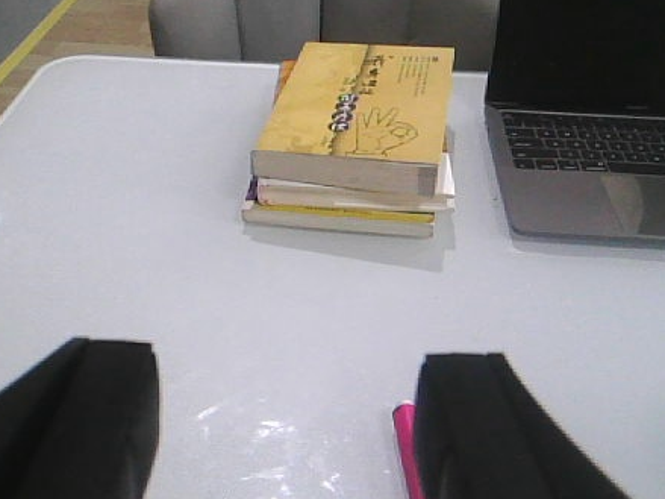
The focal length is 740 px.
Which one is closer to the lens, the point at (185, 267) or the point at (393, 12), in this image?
the point at (185, 267)

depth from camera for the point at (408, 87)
about 65.1 centimetres

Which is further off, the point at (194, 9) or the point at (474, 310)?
the point at (194, 9)

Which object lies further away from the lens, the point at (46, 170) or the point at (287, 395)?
the point at (46, 170)

